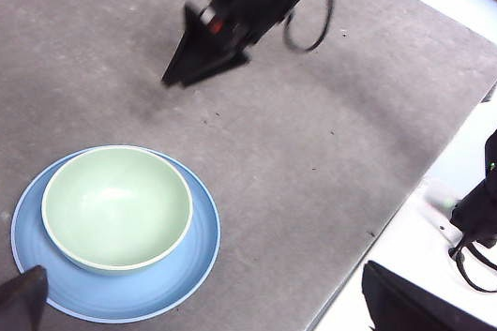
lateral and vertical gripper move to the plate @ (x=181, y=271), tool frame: left 2.6 centimetres, down 16.6 centimetres
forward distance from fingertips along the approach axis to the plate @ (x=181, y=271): 25.2 centimetres
